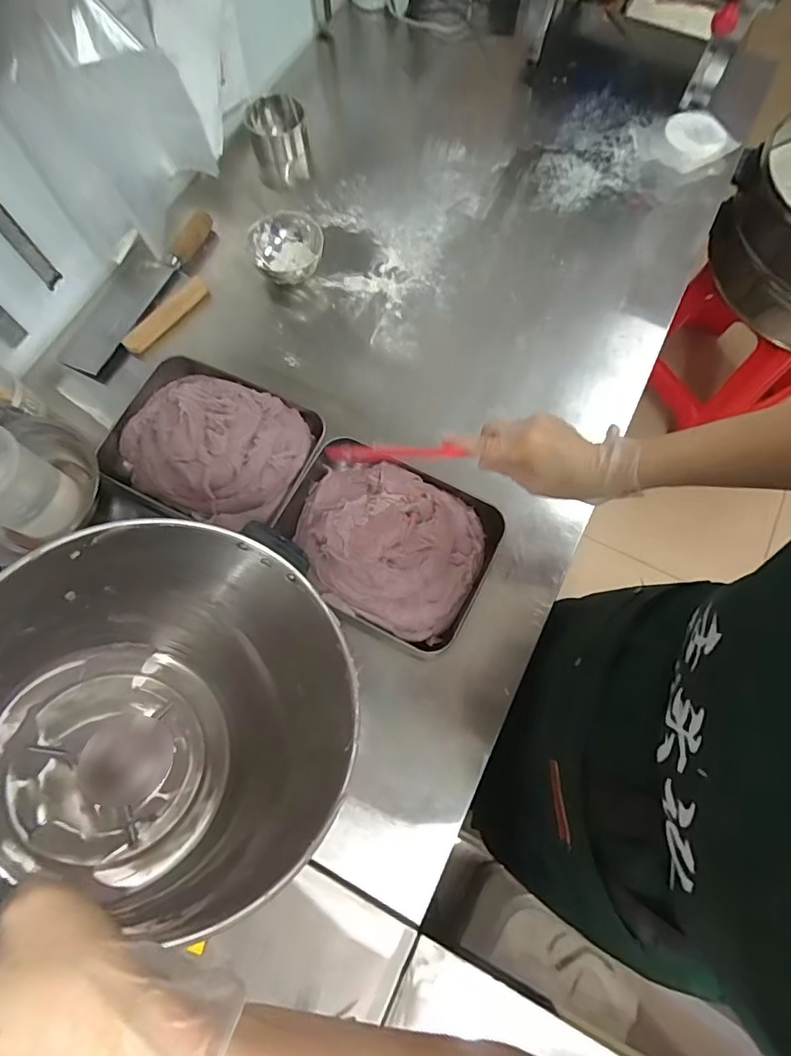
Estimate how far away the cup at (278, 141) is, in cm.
87.3
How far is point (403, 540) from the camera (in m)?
0.568
